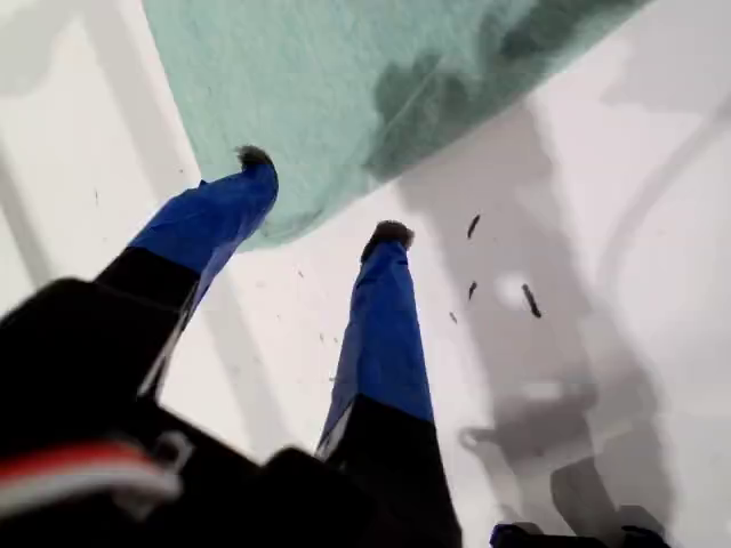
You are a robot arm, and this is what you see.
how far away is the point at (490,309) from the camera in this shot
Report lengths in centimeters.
About 24.6 centimeters from the camera.
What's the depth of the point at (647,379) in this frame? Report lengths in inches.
Looks like 8.6 inches.
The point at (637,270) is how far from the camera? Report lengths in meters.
0.206 meters, roughly.
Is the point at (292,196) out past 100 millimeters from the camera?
Yes.
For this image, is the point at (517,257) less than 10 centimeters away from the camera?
No.
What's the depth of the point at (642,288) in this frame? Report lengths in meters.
The point at (642,288) sits about 0.207 meters away.
